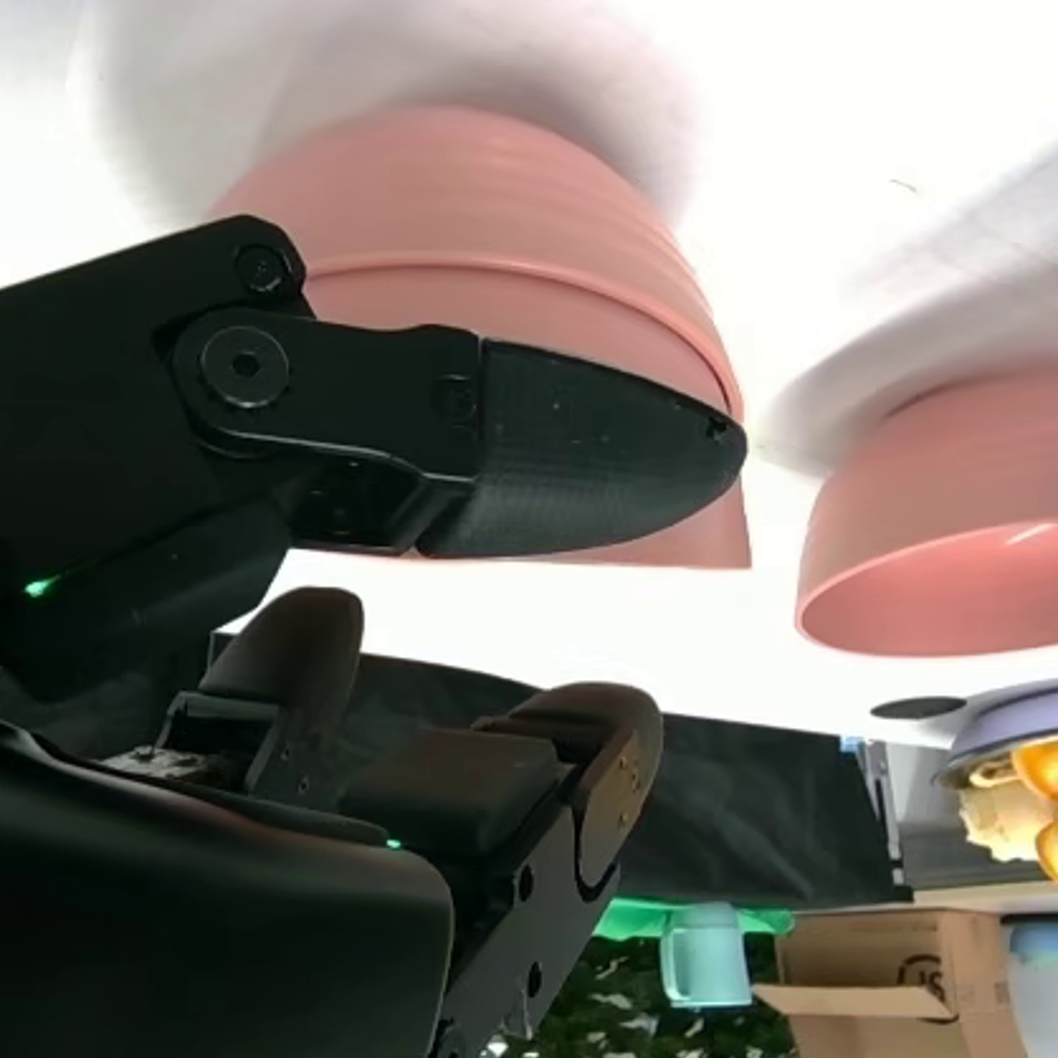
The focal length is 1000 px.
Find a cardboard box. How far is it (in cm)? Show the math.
Pixel: (884, 993)
Edge pixels: (781, 1012), (1011, 1002)
Size in pixels = sqrt((1011 - 781)**2 + (1012 - 1002)**2) = 230 px
True size ~ 43.8 cm
Depth = focal length * true size / size in pixels = 1000 * 43.8 / 230 = 190.4 cm
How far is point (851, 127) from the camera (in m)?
0.20
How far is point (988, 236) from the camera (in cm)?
23.0
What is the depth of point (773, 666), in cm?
56.8
